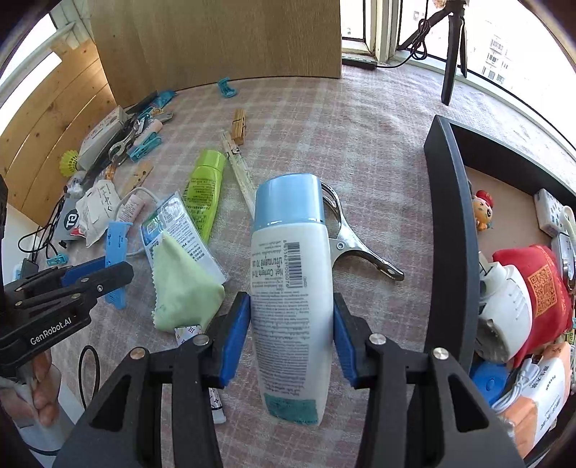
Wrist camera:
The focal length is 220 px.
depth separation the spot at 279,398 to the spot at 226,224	3.8 inches
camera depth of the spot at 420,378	2.4 inches
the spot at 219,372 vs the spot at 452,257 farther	The spot at 452,257
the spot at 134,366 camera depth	2.2 inches
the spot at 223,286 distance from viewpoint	6.6 inches
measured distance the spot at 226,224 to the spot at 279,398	5.7 inches
